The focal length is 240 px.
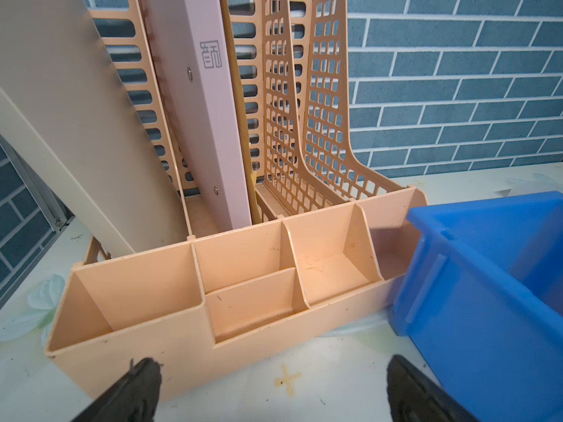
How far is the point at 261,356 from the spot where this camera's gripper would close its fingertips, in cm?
12.3

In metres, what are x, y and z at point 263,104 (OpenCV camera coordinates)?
(-0.033, -0.166, 0.407)

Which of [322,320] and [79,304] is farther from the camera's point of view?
[322,320]

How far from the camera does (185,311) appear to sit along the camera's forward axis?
0.14 meters

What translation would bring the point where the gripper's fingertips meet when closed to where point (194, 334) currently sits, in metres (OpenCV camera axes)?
(-0.054, 0.021, 0.059)

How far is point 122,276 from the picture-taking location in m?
0.17

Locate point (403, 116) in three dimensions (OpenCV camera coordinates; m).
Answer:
(0.242, -0.175, 0.496)

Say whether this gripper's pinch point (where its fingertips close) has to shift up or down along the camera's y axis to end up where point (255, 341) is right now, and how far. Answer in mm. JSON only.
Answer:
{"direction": "down", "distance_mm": 42}

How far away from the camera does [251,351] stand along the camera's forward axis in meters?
0.19

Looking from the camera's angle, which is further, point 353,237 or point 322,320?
point 353,237

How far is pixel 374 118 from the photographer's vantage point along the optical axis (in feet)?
1.60

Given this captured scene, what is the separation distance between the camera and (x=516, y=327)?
5.12 inches

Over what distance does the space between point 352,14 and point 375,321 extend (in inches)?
16.47

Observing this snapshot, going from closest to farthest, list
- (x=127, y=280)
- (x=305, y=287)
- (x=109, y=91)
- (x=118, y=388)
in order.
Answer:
(x=118, y=388) < (x=127, y=280) < (x=305, y=287) < (x=109, y=91)

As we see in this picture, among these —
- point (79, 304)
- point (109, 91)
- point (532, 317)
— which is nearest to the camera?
point (532, 317)

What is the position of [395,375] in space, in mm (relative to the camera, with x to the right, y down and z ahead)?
(35, 47, 72)

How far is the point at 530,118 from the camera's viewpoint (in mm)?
558

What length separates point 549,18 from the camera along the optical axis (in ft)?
1.51

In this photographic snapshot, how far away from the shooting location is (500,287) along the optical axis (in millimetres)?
134

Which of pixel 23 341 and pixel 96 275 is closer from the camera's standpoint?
pixel 96 275

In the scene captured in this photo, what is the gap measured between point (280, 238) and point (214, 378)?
0.401 feet

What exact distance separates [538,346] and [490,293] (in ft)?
0.09

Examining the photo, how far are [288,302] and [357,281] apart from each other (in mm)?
74

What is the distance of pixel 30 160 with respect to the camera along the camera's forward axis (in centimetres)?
13.0

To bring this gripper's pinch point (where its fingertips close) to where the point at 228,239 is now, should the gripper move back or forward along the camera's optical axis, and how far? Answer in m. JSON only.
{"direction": "forward", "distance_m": 0.105}

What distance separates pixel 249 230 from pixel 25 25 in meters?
0.19
